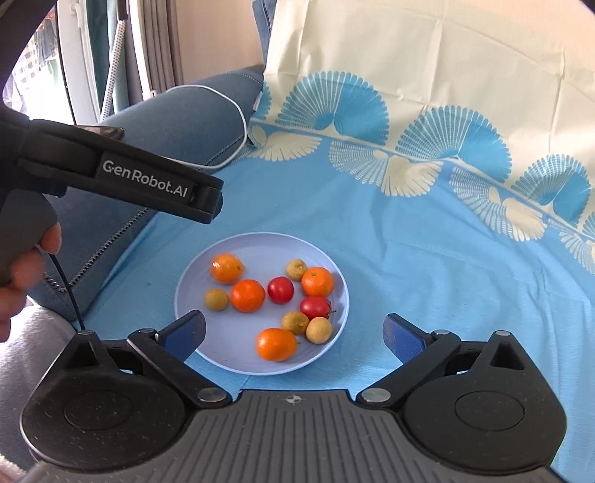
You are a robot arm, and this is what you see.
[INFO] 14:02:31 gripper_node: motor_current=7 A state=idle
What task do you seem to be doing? Handling small fruits on a plate
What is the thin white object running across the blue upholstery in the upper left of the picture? A white cable
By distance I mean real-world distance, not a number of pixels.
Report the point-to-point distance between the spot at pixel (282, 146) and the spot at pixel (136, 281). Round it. Approx. 44 cm.
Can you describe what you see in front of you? A pale lavender-blue plate holding small orange, red and yellowish-green fruits sits on a blue cloth with a cream section and a fan-shaped pattern. Black gripper jaws with blue pads are at the bottom, and a hand holds another black device marked GenRobot.AI on the left. Blue upholstery with a white cable lying across it is behind, near a window with curtains.
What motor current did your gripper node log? The logged motor current was 7 A.
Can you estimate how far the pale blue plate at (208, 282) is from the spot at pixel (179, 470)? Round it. Approx. 31 cm.
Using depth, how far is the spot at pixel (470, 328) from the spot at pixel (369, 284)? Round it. Approx. 15 cm.
